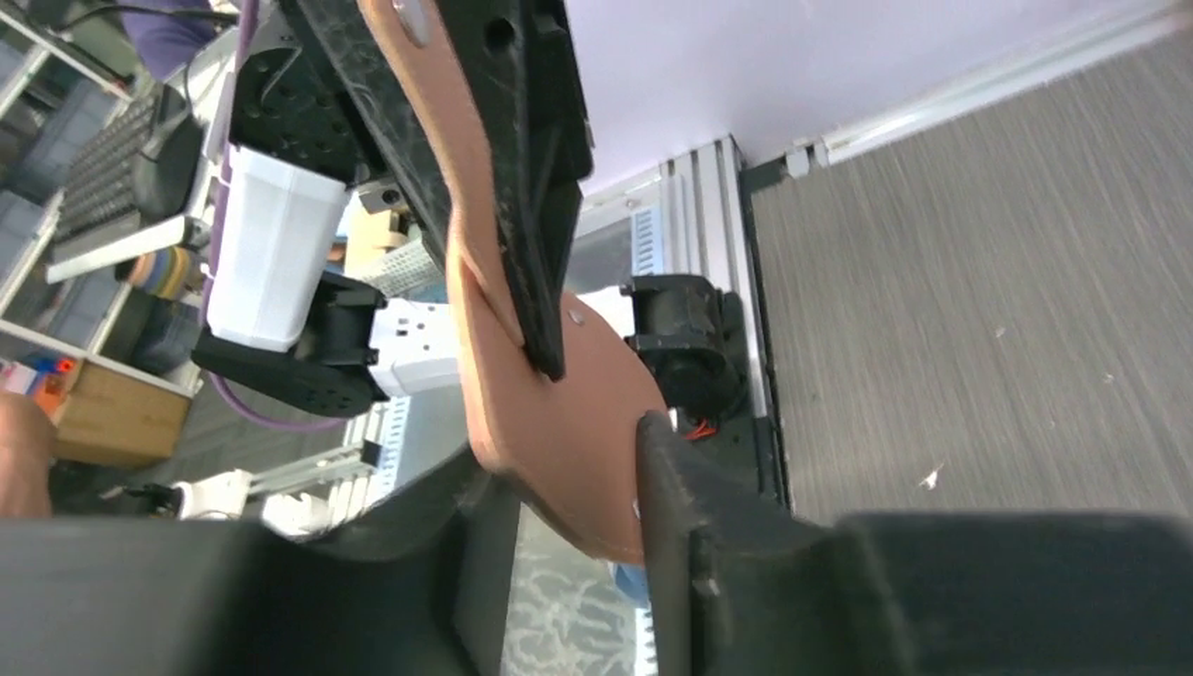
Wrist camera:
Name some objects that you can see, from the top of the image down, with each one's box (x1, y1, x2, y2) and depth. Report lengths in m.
- black keyboard: [53, 84, 203, 261]; 0.503 m
- black computer mouse: [132, 87, 204, 225]; 0.498 m
- cardboard box: [53, 361, 190, 468]; 2.933 m

